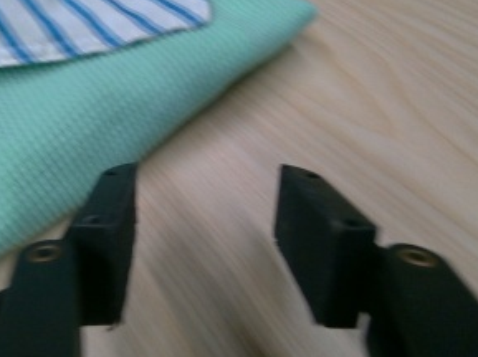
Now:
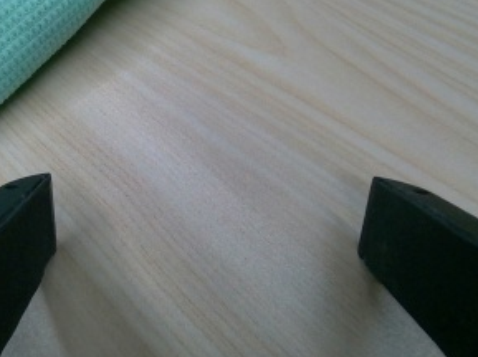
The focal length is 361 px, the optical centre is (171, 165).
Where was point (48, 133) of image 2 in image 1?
[158, 197]
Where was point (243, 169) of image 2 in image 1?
hidden
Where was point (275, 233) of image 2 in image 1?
hidden
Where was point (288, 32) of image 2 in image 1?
[399, 112]
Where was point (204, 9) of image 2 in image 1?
[312, 78]
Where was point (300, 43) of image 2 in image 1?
[411, 127]
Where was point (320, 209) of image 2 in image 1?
hidden
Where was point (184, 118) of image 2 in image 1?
hidden
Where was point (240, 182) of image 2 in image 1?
hidden
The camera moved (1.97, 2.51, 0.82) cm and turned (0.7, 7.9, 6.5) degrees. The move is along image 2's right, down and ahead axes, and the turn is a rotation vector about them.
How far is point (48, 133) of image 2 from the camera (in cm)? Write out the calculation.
In image 1: (158, 197)
Lens distortion: small
Corrected for the turn = (158, 197) rotated by (-0.7, -7.9, -6.5) degrees = (112, 206)
Parallax in y = 206 − 133 = 73 px
Pixels from centre = 206 − 165 = 41 px
Depth = (focal length × move down − pixels from centre × move ahead) ÷ parallax = (361 × 2.51 − 41 × 0.82) ÷ 73 = (906.11 − 33.62) ÷ 73 = 872.49 ÷ 73 = 12.0 cm
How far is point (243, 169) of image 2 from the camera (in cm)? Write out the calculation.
In image 1: hidden, so can't triangulate
Depth by eye ≈ 11.2 cm
